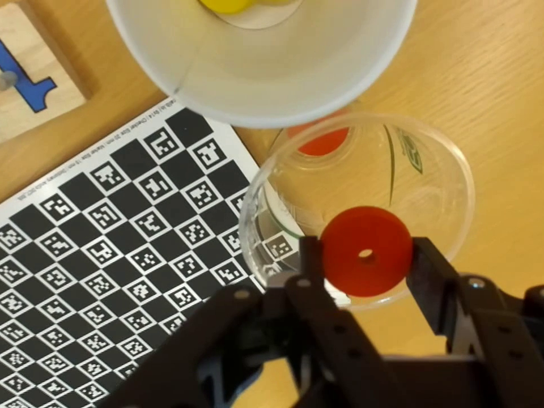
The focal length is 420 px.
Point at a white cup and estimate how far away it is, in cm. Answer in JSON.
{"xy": [272, 77], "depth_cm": 16.2}
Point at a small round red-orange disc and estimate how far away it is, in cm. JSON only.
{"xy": [365, 236], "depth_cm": 15.8}
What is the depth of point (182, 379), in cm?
8.7
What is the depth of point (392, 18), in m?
0.131
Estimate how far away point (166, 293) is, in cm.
29.6
